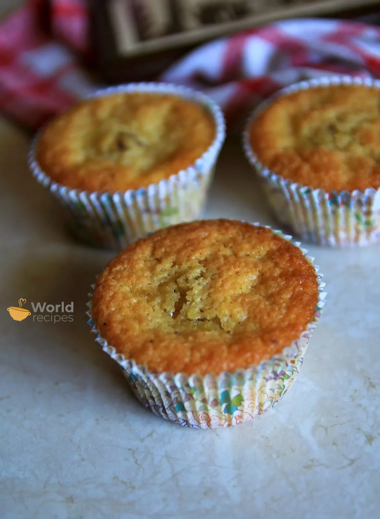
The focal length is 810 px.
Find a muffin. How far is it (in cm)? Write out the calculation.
Position in the image: (208, 319)
Edges: (98, 336), (321, 302)
Size in pixels = sqrt((321 - 98)**2 + (336 - 302)**2) = 226 px
Actual size ~ 6.9 cm
Distance from the camera = focal length * actual size / size in pixels = 810 * 6.9 / 226 = 24.7 cm
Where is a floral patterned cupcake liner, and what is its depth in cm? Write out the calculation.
Position in the image: (219, 387)
Edges: (138, 399), (302, 358)
Size in pixels = sqrt((302 - 138)**2 + (399 - 358)**2) = 169 px
Actual size ~ 5.1 cm
Distance from the camera = focal length * actual size / size in pixels = 810 * 5.1 / 169 = 24.4 cm
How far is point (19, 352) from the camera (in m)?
0.29
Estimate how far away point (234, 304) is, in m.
0.25
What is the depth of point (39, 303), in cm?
30.8
